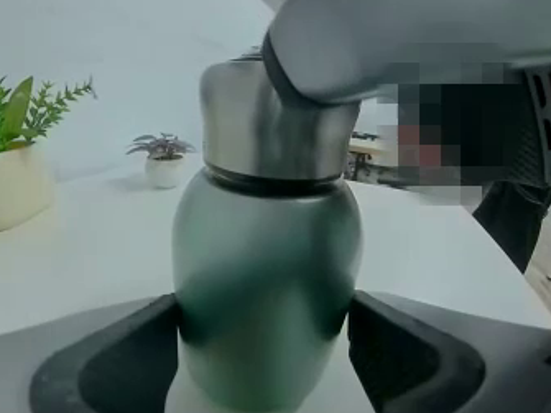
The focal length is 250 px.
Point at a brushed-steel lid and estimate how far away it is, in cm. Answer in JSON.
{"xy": [255, 135], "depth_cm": 6.0}
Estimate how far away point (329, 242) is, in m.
0.064
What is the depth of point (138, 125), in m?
0.484
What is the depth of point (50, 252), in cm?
17.3
